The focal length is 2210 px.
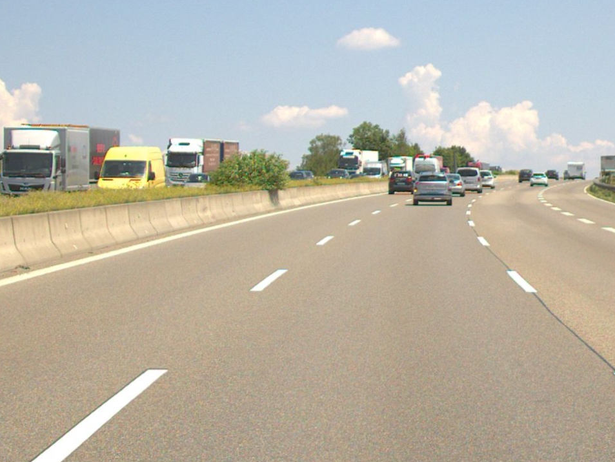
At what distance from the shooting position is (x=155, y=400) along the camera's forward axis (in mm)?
14944

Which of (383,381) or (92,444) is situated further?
(383,381)

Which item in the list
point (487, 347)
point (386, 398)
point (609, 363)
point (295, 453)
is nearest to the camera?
point (295, 453)

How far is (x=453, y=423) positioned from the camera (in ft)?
44.6

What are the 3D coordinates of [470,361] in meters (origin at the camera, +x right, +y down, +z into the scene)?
(1.34, 1.07, 18.29)

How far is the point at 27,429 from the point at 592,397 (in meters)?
4.16

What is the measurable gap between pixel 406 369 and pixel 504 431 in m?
4.28

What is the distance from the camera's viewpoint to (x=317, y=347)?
1934 cm

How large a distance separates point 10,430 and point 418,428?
2.44 meters

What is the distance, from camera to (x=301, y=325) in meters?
22.3

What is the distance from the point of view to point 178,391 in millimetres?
15531

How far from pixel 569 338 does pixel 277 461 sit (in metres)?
9.21

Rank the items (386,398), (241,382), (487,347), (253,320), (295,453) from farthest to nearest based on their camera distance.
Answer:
1. (253,320)
2. (487,347)
3. (241,382)
4. (386,398)
5. (295,453)

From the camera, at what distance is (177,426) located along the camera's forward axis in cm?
1347

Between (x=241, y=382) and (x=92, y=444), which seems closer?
(x=92, y=444)

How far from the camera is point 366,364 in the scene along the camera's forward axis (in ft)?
58.2

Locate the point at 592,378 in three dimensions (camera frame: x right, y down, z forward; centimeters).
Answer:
(216, 111, 1667)

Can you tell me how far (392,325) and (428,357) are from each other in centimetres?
375

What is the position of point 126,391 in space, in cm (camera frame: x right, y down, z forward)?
(-126, 112, 1553)

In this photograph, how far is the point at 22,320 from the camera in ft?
75.1

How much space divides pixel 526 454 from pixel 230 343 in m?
7.83

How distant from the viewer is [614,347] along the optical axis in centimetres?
1967
